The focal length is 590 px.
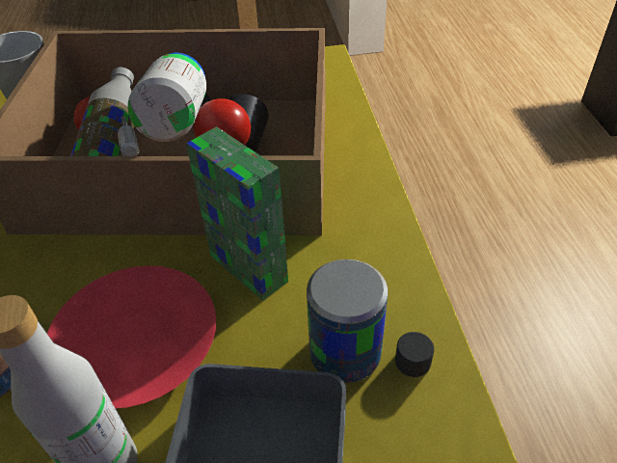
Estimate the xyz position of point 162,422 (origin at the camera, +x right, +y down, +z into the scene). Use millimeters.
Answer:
(-140, 184, 570)

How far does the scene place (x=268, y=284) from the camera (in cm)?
65.6

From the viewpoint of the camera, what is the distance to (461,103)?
2.006m

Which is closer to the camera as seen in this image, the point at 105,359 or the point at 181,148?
the point at 105,359

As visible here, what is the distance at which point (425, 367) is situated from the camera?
0.585 meters

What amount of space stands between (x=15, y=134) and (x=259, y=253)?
0.384 metres

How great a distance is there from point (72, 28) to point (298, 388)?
235.6 cm

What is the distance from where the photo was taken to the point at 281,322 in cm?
64.7

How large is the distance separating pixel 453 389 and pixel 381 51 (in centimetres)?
187.0

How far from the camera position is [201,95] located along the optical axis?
732 millimetres

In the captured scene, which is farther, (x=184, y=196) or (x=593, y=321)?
(x=593, y=321)

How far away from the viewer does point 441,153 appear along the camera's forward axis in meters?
1.824

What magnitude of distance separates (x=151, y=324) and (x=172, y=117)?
0.234 meters

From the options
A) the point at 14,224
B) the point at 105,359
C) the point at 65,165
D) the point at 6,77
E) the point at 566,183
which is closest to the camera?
the point at 105,359

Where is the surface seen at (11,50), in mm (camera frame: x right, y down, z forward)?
(-454, -276, 904)

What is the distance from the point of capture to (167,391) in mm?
568

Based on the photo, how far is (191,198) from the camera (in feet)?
2.287

